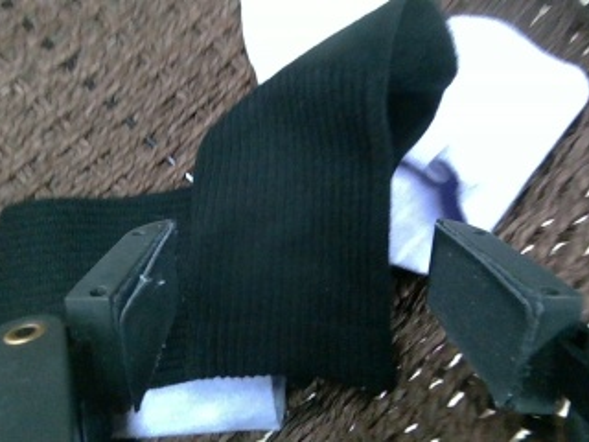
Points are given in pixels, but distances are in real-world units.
What's the distance between the spot at pixel x=50, y=61 and the spot at pixel x=341, y=126?
About 13.3 centimetres.
What's the distance to the spot at pixel x=363, y=214 from the camera position?
About 13.0 centimetres.
At what distance from the camera does the spot at pixel x=116, y=330 appear?
About 6.6 centimetres.
How far does the spot at pixel x=376, y=323 lie from the point of view of this shot?
About 13.5 centimetres.
i need the depth for the spot at pixel x=531, y=164
About 15.1 centimetres.
How far away does the spot at pixel x=341, y=126 sit from the point where this was shot?
About 12.5 centimetres.
Depth reading at the spot at pixel x=50, y=61?
About 16.5 centimetres.
What's the camera's distance to the spot at pixel x=361, y=269?
About 13.4 centimetres.
